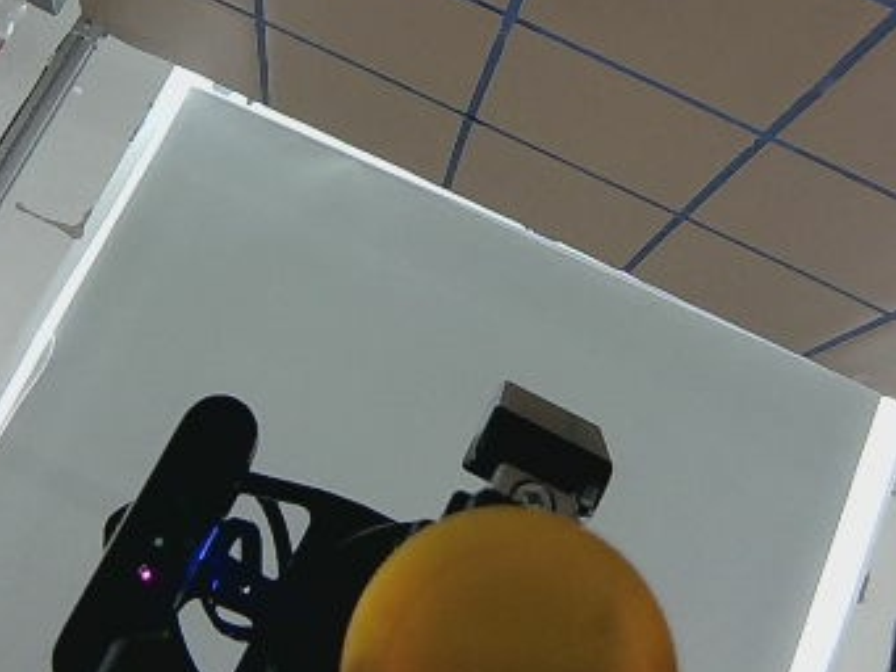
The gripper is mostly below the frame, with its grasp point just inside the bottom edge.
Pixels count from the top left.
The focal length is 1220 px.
Prompt: How far left/right must the TCP travel to sit in line with the cap at [508, 654], in mm? Digits only. Positive means left.
Response: 3

